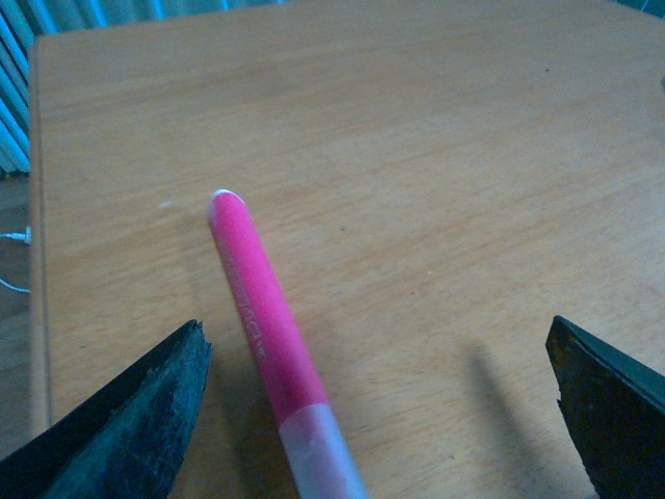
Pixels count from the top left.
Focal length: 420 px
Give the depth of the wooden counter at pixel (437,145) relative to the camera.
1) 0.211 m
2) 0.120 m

1)

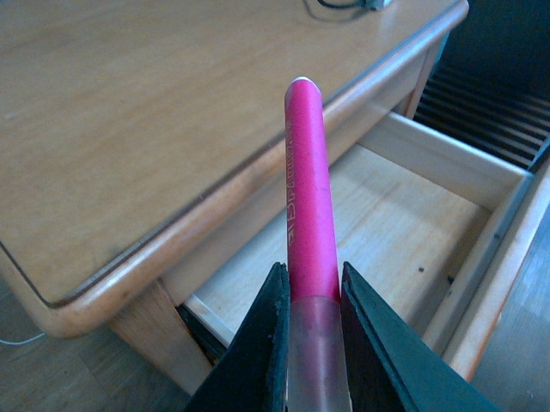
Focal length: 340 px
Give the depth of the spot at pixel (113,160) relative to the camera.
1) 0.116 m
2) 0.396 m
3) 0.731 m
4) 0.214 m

4)

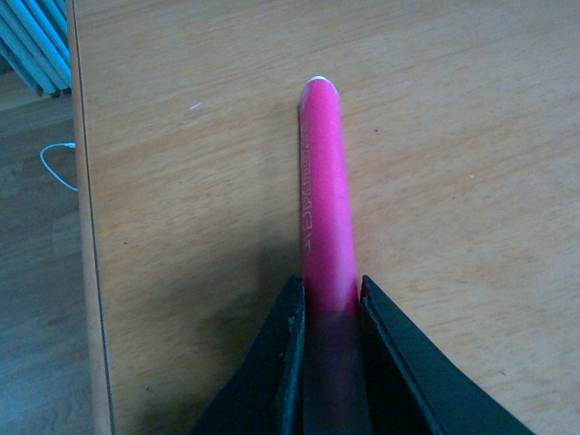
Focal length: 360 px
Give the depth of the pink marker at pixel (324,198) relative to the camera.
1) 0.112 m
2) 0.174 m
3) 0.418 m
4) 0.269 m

1)

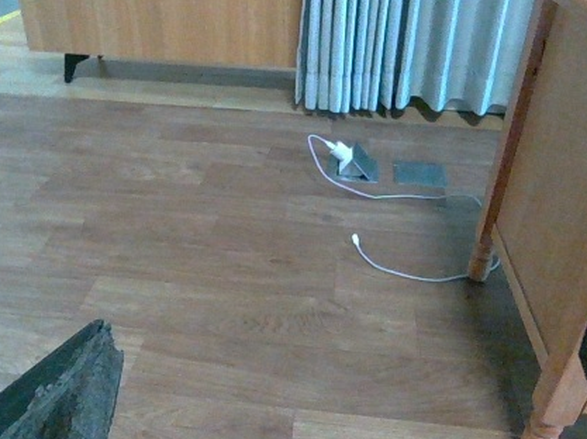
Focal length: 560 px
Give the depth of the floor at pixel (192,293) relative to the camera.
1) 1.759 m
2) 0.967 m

2)

